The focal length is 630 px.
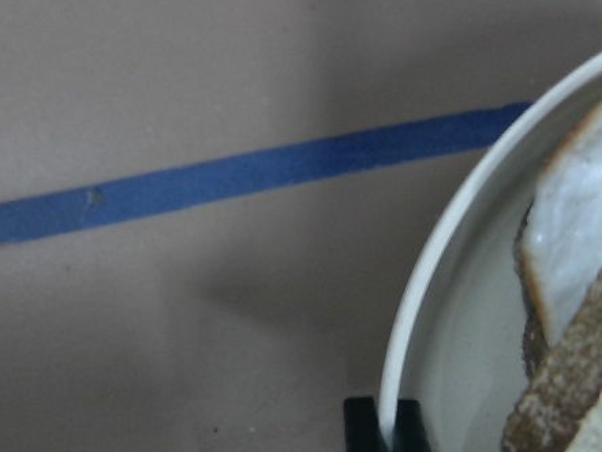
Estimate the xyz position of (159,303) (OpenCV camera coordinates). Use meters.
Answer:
(-0.037, 0.020, 0.166)

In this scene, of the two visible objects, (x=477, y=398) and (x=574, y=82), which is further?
(x=477, y=398)

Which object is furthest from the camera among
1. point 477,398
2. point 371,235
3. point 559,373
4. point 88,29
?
point 477,398

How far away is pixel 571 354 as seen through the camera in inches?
4.70

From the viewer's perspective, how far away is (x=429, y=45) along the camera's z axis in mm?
161

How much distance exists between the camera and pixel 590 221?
0.130 metres

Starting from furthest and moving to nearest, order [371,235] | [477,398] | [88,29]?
[477,398], [371,235], [88,29]

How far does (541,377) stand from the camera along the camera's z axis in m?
0.122

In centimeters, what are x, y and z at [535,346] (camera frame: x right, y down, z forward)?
(6.4, 3.3, 17.0)

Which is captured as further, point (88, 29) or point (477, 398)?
point (477, 398)

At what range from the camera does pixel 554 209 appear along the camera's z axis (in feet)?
0.443

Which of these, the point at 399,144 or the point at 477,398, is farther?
the point at 477,398

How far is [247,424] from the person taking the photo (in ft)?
0.585

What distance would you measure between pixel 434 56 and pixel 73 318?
0.114 m

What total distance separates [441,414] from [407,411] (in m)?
0.054

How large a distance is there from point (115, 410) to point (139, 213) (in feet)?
0.176

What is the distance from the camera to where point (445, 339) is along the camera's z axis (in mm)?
188

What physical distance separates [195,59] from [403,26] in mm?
53

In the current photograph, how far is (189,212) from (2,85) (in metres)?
0.052

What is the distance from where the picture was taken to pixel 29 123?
0.152 meters

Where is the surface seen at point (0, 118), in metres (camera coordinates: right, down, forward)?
(-0.070, -0.025, 0.151)

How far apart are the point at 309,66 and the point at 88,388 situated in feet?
0.331

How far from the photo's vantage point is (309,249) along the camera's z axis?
0.169 metres
